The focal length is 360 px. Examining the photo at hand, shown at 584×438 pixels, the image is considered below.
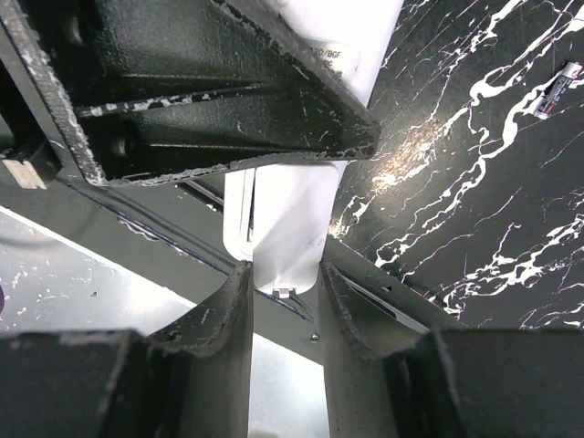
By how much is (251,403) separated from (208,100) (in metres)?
0.512

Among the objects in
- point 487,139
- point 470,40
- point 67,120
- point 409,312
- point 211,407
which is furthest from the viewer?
point 409,312

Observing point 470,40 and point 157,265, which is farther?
point 157,265

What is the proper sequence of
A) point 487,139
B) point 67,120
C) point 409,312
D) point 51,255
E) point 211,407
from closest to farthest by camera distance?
1. point 211,407
2. point 67,120
3. point 487,139
4. point 51,255
5. point 409,312

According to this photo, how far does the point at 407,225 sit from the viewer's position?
1.147 ft

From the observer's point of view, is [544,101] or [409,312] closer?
[544,101]

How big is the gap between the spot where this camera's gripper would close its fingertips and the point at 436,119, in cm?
21.3

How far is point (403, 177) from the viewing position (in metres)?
0.321

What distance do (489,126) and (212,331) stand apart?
0.301 m

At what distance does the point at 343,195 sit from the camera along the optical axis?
1.089 feet

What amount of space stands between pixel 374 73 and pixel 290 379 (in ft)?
1.497

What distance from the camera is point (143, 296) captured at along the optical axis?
397 millimetres

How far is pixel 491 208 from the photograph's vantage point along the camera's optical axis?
33.9 centimetres

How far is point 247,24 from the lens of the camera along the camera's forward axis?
7.9 cm

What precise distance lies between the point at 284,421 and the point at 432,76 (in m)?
0.508

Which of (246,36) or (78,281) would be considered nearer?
(246,36)

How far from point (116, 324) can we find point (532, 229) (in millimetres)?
469

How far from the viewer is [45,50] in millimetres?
70

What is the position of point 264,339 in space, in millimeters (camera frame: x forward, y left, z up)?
(437, 38, -143)

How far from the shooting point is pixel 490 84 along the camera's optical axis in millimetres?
277

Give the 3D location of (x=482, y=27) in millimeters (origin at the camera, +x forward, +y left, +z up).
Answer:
(256, -135, 141)

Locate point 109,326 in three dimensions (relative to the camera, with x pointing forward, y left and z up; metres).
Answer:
(0.425, 0.223, -0.124)

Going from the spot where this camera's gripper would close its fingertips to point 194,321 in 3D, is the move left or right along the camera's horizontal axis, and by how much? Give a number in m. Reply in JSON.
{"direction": "left", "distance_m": 0.022}

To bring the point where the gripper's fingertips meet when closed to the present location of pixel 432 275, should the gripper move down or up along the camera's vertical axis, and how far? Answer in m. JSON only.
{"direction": "down", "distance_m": 0.037}

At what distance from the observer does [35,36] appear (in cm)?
6.8

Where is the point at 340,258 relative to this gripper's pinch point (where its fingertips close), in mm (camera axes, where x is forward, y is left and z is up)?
(227, -49, -18)

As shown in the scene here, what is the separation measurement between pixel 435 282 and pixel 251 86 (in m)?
0.355
